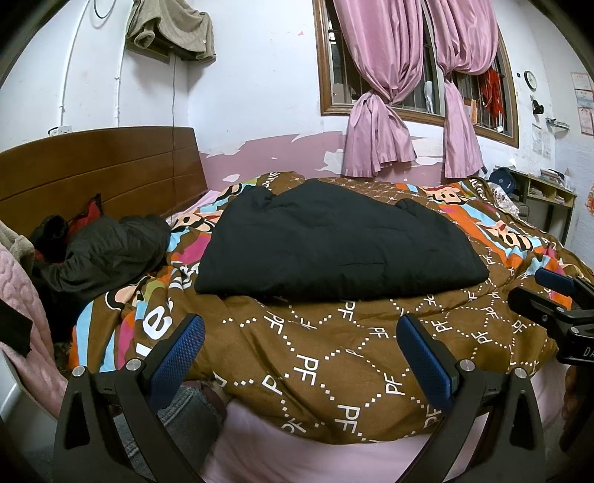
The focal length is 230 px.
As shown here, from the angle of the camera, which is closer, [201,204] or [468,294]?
[468,294]

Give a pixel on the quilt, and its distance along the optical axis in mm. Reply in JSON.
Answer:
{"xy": [334, 353], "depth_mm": 247}

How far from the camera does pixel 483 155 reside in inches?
47.38

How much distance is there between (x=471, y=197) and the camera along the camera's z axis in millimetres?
1086

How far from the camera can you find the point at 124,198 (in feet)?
2.322

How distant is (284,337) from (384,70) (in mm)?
1573

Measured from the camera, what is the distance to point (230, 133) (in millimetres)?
1339

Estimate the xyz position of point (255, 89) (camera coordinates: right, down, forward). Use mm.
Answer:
(-281, -1045, 1204)

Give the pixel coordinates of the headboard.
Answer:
(93, 167)

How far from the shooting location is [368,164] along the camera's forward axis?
1.305 m

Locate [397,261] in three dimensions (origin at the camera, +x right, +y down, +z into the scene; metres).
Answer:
(0.145, 0.017, 0.312)

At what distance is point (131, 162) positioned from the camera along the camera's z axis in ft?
2.395

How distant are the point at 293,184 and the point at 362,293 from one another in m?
0.876

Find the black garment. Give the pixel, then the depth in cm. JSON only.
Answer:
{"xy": [334, 242], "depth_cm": 31.0}

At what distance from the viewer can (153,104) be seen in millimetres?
870

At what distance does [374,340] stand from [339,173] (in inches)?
51.87

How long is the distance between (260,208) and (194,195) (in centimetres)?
111.9

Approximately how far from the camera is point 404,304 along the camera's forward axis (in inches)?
13.60

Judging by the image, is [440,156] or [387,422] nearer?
[387,422]

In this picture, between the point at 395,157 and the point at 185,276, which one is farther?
the point at 395,157
